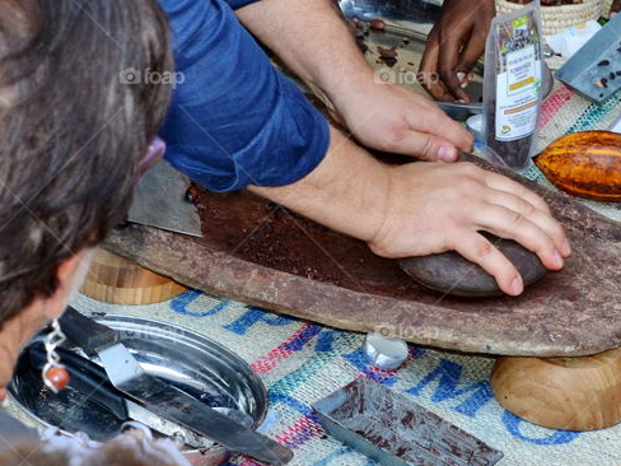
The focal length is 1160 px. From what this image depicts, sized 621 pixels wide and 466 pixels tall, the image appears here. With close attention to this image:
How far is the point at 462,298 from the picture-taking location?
5.14ft

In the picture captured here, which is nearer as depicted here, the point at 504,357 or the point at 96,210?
the point at 96,210

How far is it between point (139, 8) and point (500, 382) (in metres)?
0.76

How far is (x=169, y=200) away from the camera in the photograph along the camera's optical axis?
64.9 inches

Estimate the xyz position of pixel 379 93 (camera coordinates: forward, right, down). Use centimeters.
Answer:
(186, 11, -22)

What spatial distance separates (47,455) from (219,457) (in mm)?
707

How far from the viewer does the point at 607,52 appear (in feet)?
7.25

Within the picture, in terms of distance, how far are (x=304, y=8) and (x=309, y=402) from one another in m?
0.74

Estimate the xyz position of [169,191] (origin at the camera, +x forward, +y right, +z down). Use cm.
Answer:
(166, -20, -6)

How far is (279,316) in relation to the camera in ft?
5.56

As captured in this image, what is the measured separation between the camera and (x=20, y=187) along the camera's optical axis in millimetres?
932

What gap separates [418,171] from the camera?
1671 mm

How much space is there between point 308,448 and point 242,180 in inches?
14.5

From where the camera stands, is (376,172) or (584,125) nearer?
(376,172)

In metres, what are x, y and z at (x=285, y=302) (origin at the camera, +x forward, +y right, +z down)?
(1.50, -0.03, 0.09)

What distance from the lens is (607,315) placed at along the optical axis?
149 cm

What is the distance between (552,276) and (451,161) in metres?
0.31

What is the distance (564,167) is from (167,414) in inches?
33.7

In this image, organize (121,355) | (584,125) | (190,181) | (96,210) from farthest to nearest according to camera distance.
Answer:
(584,125), (190,181), (121,355), (96,210)

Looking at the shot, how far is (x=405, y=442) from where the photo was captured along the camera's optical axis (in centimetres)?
142

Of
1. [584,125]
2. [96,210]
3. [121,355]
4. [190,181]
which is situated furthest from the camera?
[584,125]

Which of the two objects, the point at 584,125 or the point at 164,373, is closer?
the point at 164,373

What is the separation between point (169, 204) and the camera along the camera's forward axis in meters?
1.65
